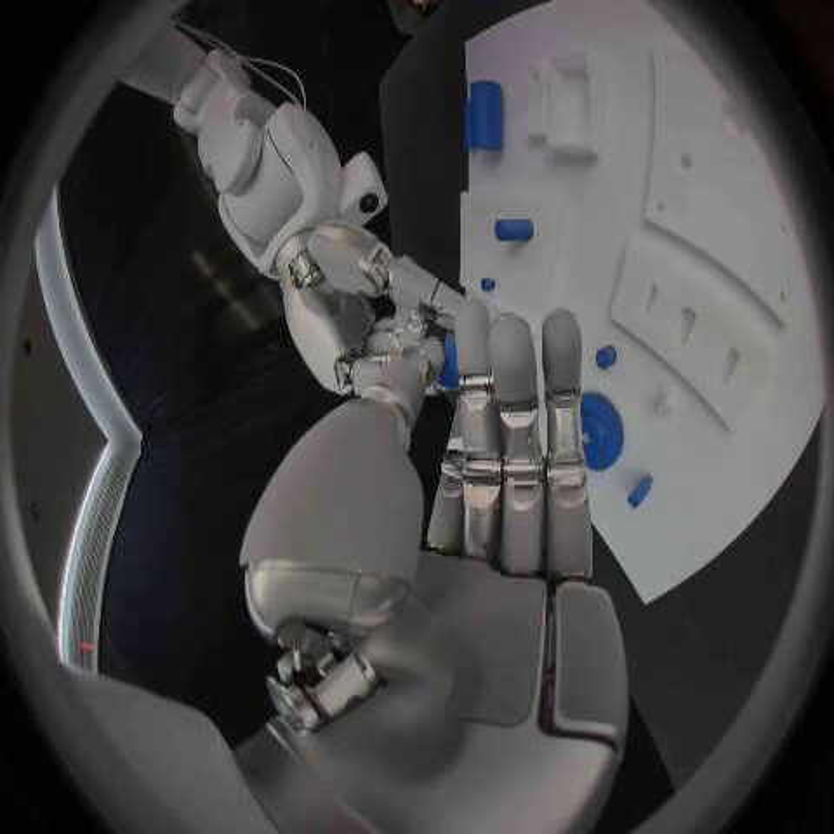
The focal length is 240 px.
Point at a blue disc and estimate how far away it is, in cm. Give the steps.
Pixel: (600, 428)
Opposite edges: (602, 393), (602, 471)
Span in the image = 471 − 393 = 78 px
Physical span ≈ 6.1 cm
Depth = focal length × physical span ÷ span in the image = 240 × 6.1 ÷ 78 = 18.8 cm
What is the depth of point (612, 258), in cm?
13.1
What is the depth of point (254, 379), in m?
1.205
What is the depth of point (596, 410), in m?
0.175
